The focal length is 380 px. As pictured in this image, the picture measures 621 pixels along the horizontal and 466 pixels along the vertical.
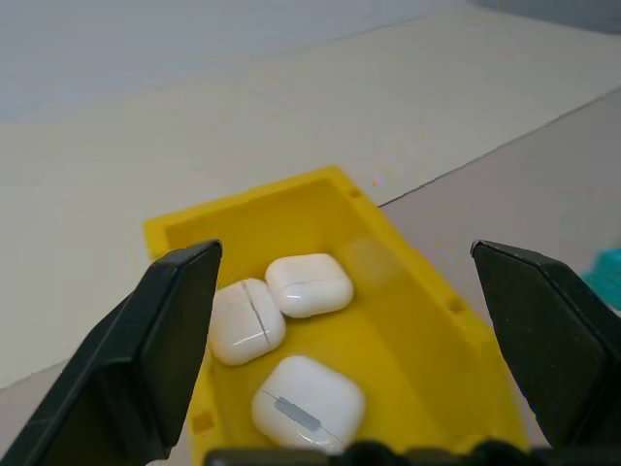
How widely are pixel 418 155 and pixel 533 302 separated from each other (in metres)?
0.32

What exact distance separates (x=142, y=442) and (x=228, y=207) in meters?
0.16

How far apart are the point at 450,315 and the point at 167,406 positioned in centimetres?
12.6

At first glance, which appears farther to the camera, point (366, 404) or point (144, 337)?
point (366, 404)

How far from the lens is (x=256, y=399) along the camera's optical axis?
184 millimetres

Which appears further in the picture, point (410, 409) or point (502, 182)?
point (502, 182)

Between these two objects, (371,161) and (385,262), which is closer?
(385,262)

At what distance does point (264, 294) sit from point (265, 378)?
46 millimetres

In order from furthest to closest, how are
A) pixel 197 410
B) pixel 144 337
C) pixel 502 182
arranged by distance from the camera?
pixel 502 182
pixel 197 410
pixel 144 337

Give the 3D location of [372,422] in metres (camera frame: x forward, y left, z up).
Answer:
(0.191, -0.031, -0.096)

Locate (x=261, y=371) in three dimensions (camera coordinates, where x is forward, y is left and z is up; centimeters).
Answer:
(21.2, 2.7, -7.7)

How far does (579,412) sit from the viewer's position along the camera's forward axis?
0.213 feet

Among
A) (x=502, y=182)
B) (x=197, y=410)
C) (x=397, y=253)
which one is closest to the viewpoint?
(x=197, y=410)

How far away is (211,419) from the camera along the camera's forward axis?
0.14 meters

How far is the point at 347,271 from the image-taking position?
0.24 metres

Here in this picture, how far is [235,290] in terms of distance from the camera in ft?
0.73

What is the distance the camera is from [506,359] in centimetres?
8.8

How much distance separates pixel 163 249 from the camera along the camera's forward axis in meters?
0.19

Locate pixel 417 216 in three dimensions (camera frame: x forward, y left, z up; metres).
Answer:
(0.317, -0.089, 0.015)

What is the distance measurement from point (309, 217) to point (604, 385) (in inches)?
7.61

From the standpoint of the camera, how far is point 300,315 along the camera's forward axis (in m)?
0.23

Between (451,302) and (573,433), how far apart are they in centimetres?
10.0

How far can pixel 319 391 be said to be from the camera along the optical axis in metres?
0.18
